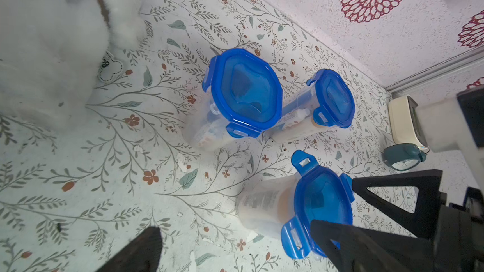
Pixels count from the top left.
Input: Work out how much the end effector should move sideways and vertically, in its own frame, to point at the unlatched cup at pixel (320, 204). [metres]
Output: Right: 0.066 metres, down: 0.065 metres
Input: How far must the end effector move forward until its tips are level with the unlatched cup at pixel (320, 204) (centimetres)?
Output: About 7.8 centimetres
